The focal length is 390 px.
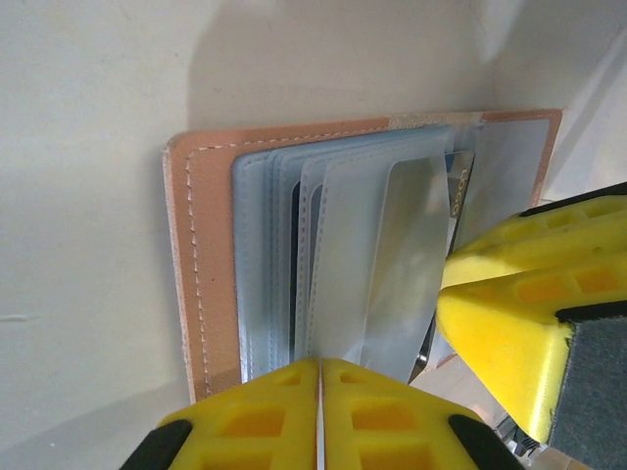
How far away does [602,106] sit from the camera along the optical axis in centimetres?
19.8

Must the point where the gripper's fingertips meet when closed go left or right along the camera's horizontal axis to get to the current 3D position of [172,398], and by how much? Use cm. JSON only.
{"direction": "left", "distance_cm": 3.5}

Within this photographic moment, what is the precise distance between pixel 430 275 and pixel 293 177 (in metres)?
0.063

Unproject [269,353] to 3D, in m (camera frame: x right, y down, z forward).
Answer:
(-0.011, 0.030, 0.096)

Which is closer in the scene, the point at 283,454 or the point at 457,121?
the point at 283,454

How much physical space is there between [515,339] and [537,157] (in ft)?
0.354

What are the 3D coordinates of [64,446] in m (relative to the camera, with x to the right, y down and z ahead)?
(-0.051, 0.043, 0.077)

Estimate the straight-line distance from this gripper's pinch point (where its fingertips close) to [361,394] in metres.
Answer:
0.023

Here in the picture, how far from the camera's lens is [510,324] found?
0.298 ft

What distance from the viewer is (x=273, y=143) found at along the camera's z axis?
80 millimetres

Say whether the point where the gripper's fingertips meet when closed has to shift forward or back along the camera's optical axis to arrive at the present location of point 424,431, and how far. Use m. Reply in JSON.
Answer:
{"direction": "back", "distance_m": 0.034}

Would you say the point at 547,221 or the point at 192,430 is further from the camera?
the point at 547,221

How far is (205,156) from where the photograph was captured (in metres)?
0.071

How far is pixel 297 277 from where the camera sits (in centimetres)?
8.5

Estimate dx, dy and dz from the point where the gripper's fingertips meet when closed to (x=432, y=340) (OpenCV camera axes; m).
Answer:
(0.041, 0.003, 0.045)

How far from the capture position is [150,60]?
0.208 feet

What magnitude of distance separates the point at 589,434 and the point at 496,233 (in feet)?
0.216

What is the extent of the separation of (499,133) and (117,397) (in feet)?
0.457

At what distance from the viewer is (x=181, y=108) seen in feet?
0.227

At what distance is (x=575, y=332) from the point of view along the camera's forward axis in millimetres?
80

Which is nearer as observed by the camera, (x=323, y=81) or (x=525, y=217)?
(x=323, y=81)

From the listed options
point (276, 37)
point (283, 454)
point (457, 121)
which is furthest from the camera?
point (457, 121)

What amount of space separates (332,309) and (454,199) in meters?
0.060

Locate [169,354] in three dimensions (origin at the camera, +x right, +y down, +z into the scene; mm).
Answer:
(-32, 27, 86)

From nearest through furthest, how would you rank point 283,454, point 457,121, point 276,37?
point 283,454, point 276,37, point 457,121

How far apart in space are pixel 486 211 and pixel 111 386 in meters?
0.135

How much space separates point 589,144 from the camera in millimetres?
205
